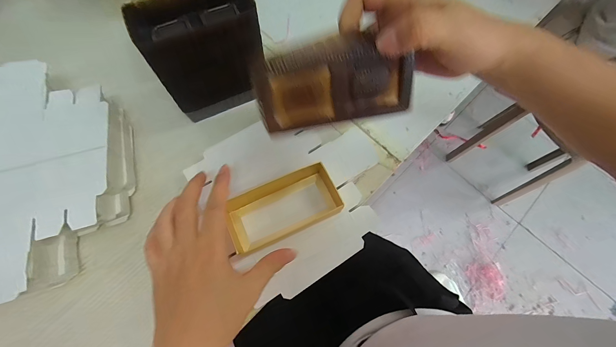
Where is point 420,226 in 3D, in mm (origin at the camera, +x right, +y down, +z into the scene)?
(430, 204, 1031)

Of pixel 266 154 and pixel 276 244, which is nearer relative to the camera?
pixel 276 244

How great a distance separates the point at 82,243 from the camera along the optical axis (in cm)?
29.5

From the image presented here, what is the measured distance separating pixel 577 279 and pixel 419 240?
1.899 ft

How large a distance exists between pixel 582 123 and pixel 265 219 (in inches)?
12.34

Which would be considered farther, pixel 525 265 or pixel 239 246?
pixel 525 265

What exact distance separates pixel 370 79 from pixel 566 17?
0.76 m

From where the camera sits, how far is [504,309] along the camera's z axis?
0.94m

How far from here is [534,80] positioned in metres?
0.21

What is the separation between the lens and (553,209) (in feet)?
3.35

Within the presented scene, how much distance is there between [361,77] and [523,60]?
11.9 cm

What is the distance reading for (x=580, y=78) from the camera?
20.8cm

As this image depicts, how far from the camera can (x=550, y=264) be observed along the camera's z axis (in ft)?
3.28

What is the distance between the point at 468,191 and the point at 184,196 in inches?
44.51

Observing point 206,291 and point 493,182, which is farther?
point 493,182

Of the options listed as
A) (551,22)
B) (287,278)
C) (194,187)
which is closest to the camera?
(194,187)

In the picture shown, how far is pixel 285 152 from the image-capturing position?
328 millimetres

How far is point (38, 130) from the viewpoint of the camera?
28.8 centimetres

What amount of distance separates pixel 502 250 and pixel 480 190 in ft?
0.78

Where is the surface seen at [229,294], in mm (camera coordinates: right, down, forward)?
(-60, 92, 204)

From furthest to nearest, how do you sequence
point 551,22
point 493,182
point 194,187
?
1. point 493,182
2. point 551,22
3. point 194,187

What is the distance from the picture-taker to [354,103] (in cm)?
19.8

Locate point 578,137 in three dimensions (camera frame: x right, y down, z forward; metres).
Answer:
(0.252, -0.033, 0.251)
